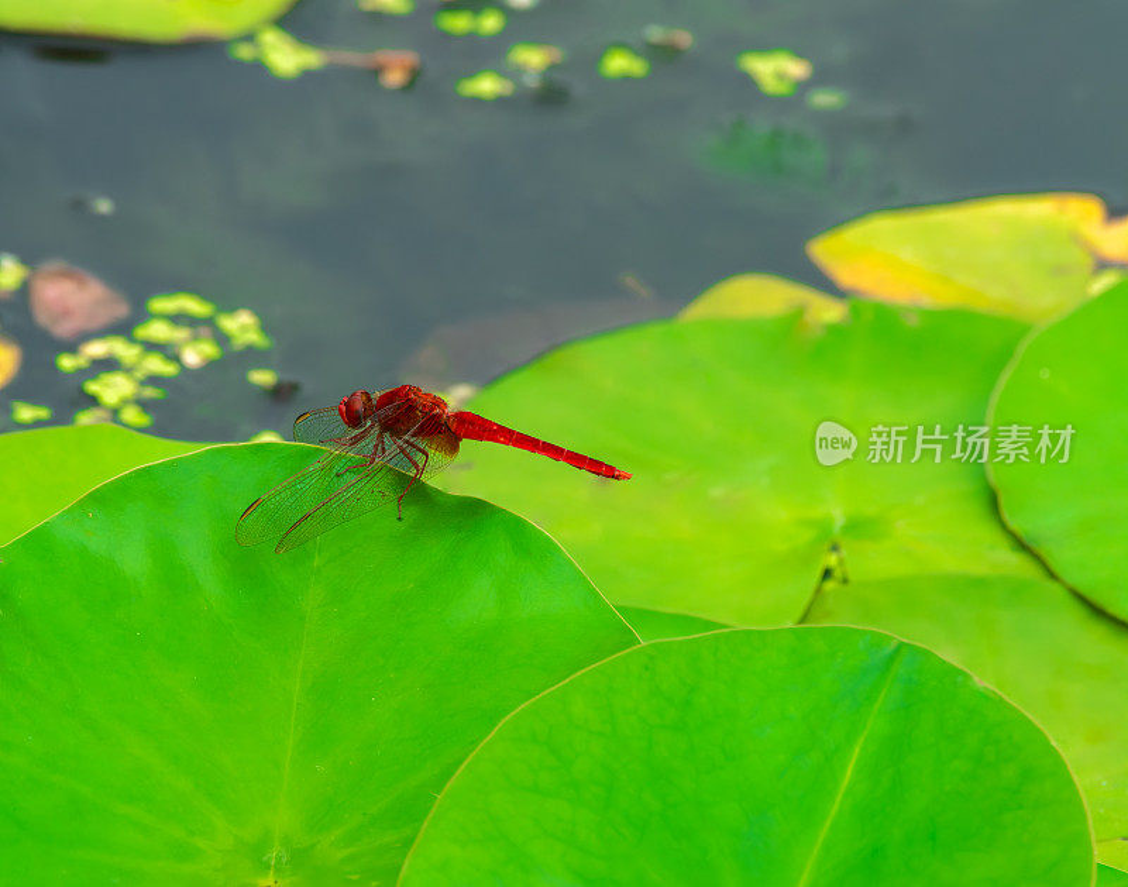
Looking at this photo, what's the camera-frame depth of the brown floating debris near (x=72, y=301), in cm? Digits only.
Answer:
31.0
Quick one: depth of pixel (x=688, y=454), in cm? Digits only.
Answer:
26.1
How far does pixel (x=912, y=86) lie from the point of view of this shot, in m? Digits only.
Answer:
0.356
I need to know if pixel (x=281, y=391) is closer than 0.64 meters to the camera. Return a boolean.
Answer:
True
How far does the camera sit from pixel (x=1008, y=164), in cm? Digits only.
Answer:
34.0
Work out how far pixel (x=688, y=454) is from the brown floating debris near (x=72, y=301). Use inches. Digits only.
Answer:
5.2
